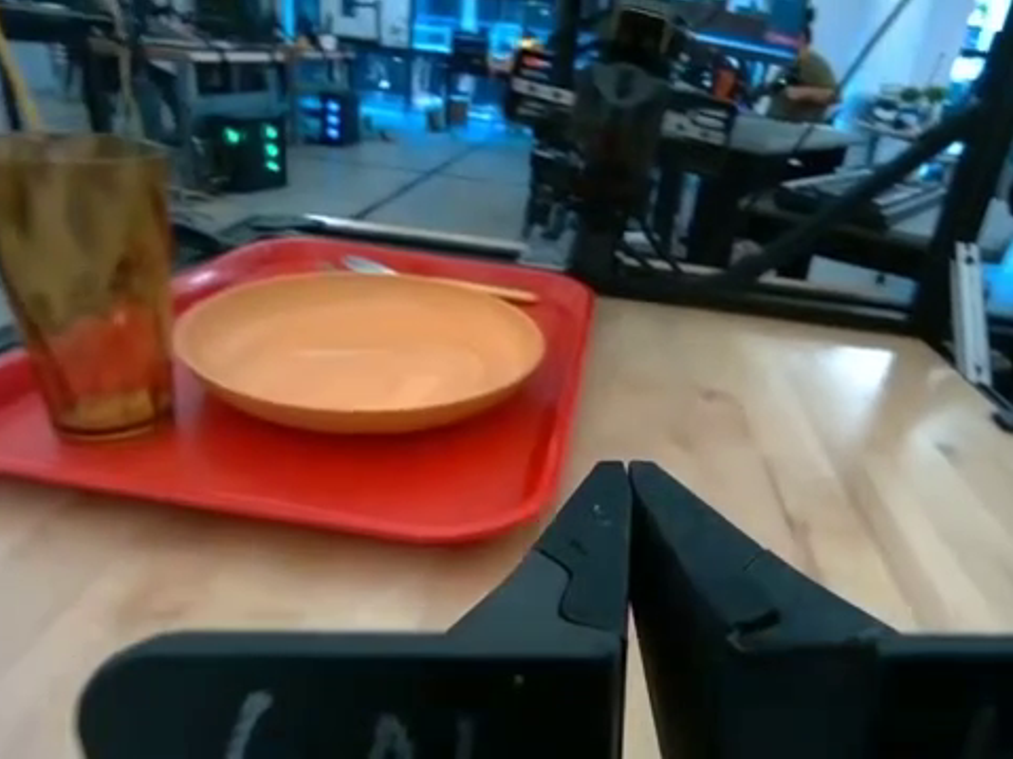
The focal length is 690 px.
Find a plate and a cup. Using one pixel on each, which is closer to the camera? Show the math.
Plate: at (347, 354), depth ~ 51.3 cm
Cup: at (64, 189), depth ~ 31.4 cm
Compare the depths: 31.4 < 51.3
Closer to the camera: cup
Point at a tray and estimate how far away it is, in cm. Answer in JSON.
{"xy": [455, 483], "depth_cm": 38.5}
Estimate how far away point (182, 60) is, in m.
4.051
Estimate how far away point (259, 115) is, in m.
4.491
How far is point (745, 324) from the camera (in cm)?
69.6
